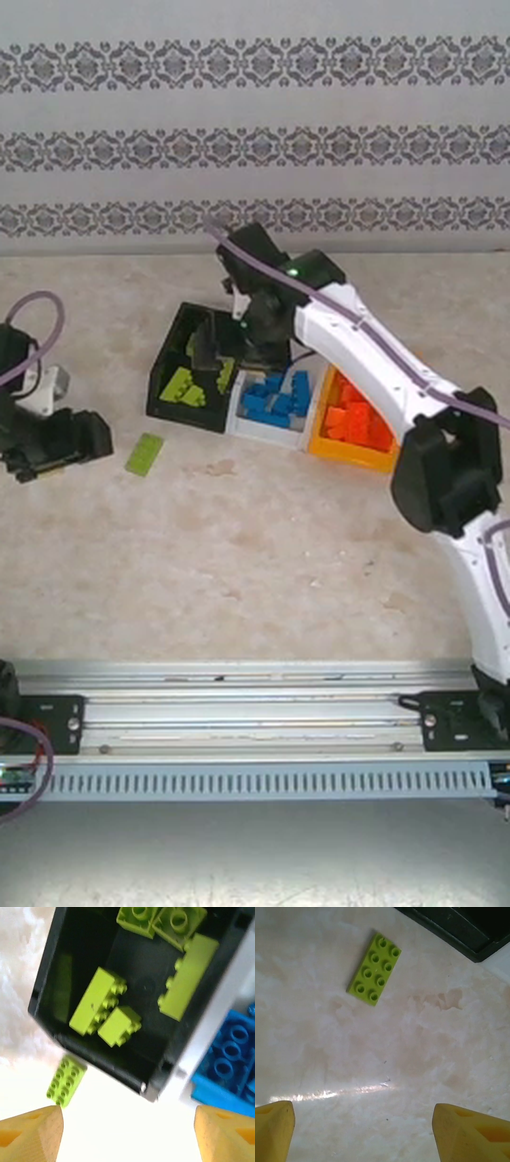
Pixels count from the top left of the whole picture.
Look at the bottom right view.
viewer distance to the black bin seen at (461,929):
197 millimeters
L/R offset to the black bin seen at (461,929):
Right: 93 millimeters
